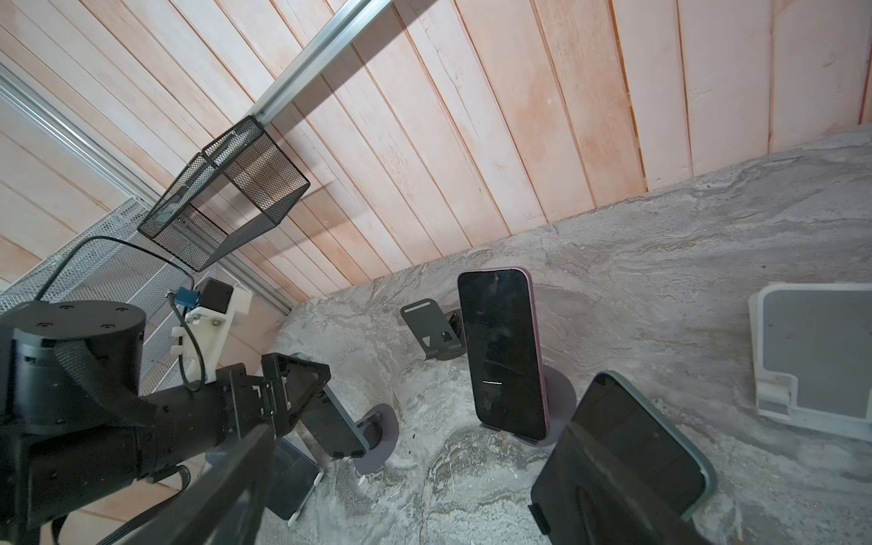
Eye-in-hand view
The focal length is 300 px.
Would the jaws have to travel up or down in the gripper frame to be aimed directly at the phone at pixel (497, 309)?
Down.

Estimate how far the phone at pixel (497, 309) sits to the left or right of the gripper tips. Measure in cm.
Right by 7.7 cm.

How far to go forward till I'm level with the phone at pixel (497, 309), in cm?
Approximately 16.4 cm.

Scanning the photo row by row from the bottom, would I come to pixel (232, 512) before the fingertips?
Yes.

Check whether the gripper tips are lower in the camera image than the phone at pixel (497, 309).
Yes.

